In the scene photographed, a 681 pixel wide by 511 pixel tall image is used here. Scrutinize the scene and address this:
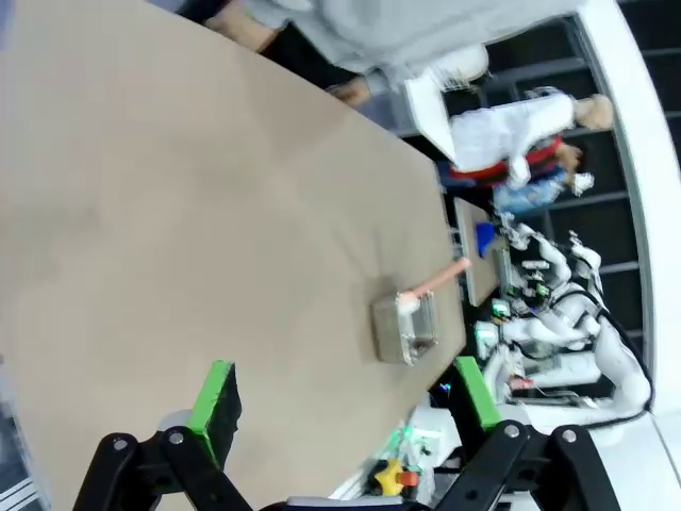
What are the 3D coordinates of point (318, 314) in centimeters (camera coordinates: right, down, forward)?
(-2.7, 6.9, 49.8)

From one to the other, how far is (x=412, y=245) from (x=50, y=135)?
744 mm

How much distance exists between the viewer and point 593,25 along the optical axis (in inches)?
125.63

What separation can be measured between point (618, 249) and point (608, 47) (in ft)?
7.75

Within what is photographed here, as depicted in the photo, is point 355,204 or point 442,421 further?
point 442,421

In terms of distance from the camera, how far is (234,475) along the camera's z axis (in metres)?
0.33

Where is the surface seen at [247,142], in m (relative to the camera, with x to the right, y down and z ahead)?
(-0.106, -0.138, 0.426)

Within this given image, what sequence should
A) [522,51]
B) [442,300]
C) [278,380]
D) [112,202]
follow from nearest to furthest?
[112,202], [278,380], [442,300], [522,51]

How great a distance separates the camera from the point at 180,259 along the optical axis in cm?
32.3

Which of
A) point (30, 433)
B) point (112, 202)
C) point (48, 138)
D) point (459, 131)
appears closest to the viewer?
point (30, 433)

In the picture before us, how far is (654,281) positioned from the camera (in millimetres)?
3309

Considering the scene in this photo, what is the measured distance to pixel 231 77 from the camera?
1.347ft

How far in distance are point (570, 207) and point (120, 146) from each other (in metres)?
4.60

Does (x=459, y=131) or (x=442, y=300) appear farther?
(x=459, y=131)

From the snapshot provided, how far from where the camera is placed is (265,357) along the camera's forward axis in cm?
39.8

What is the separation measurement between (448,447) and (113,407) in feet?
3.33

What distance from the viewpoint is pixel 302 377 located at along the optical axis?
0.45 m

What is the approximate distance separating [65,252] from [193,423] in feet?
0.68

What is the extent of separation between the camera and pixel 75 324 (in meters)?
0.23

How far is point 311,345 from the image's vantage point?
0.47 metres

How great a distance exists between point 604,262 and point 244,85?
4.56 meters

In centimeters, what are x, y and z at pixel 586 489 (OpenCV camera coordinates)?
(6.1, 5.6, 6.9)

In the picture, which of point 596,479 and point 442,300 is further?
point 442,300
